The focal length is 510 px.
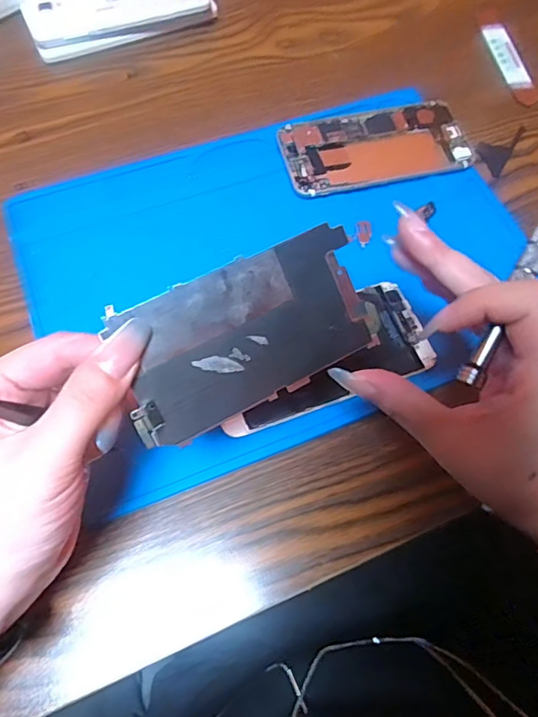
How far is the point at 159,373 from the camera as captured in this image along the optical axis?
206mm

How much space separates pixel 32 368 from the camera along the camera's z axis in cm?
19.4

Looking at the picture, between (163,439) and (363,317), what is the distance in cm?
10.1

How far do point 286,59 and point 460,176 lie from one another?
0.176 metres

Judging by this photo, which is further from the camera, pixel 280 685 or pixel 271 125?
pixel 271 125

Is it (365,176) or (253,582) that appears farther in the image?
(365,176)

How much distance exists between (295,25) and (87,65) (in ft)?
0.585

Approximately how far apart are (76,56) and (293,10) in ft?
0.629

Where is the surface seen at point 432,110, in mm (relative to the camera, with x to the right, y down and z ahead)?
(125, -190, 387)

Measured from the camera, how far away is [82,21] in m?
0.405

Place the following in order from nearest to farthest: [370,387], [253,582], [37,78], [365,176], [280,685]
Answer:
[370,387]
[253,582]
[280,685]
[365,176]
[37,78]

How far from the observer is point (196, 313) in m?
0.207

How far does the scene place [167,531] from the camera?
269 millimetres

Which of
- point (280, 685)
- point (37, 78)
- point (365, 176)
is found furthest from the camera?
point (37, 78)

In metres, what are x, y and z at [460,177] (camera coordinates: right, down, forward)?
(0.138, -0.130, 0.366)

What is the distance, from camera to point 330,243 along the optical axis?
21.8 cm

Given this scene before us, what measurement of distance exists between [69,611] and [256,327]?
16.9 cm

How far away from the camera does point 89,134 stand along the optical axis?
1.231 feet

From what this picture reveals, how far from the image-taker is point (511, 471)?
22.2 cm

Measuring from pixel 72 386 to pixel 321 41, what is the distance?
0.388 meters

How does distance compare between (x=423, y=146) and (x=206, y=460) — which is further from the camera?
(x=423, y=146)

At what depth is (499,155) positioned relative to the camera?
37.9 cm

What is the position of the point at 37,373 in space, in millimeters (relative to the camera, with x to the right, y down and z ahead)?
(-88, 6, 195)
